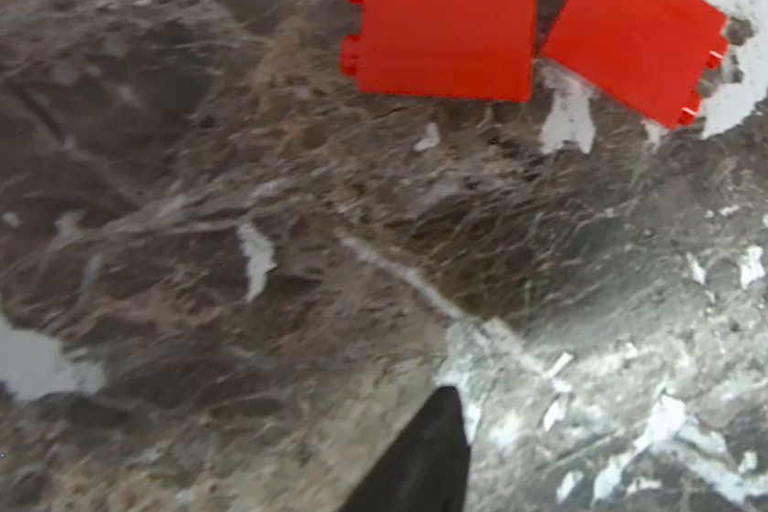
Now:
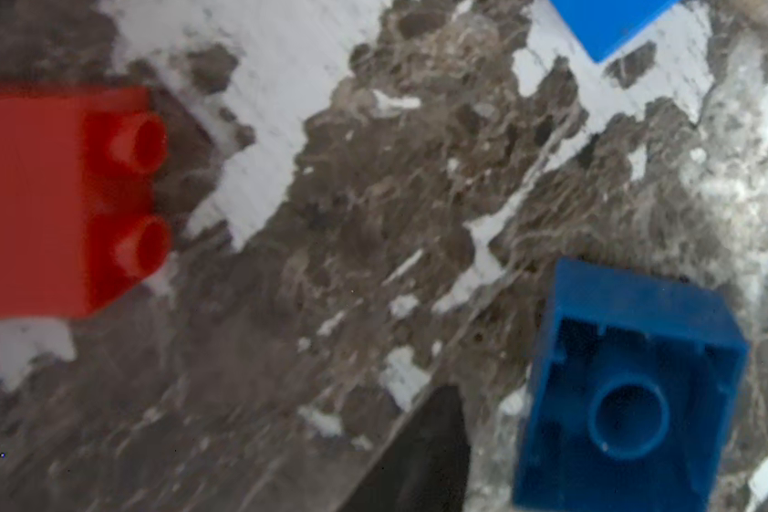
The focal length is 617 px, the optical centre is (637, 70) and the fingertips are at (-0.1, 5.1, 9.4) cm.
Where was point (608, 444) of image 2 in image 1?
out of view
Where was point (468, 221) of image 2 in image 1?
out of view
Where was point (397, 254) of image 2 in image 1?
out of view
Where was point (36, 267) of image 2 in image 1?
[662, 88]
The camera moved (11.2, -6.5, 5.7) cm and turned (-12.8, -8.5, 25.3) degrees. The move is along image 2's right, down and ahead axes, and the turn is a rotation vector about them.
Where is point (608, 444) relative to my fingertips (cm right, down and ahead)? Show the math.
Match in image 1: out of view, so can't triangulate
Depth ≈ 9.9 cm
Right of the camera ≈ -0.4 cm
Down from the camera ≈ 5.6 cm
Offset = (right, down, depth) − fingertips = (-0.4, 5.6, 9.9) − (-0.1, 5.1, 9.4) = (-0.3, 0.5, 0.5) cm
Between the fingers? yes
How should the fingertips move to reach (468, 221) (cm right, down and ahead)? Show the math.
Match in image 1: out of view, so can't triangulate
Depth ≈ 11.5 cm
Right of the camera ≈ -3.1 cm
Down from the camera ≈ 2.6 cm
Offset = (right, down, depth) − fingertips = (-3.1, 2.6, 11.5) − (-0.1, 5.1, 9.4) = (-3.0, -2.5, 2.1) cm
Between the fingers? no
